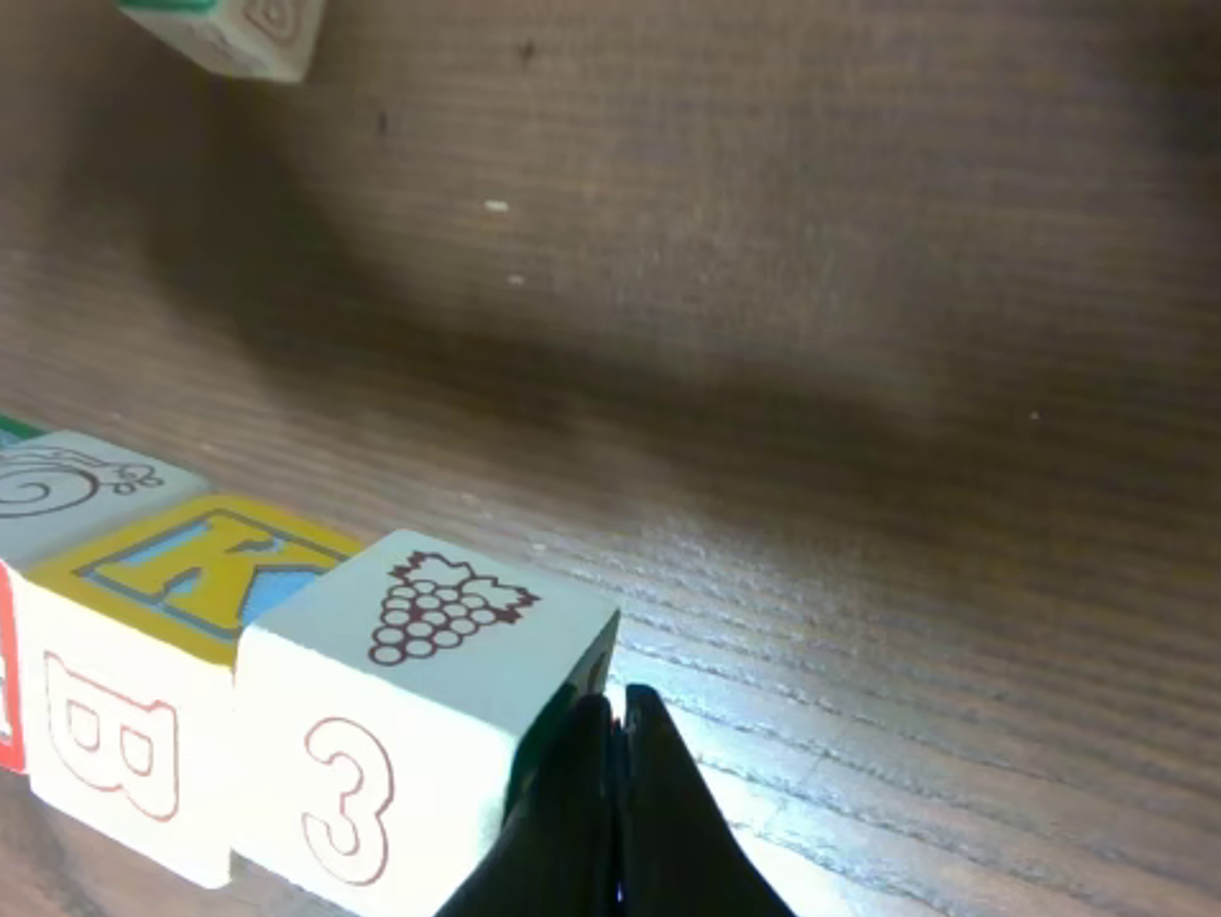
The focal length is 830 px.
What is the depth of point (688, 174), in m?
0.17
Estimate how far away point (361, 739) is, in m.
0.08
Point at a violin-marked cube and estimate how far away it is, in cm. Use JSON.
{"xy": [144, 609], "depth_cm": 9.2}
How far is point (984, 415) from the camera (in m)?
0.15
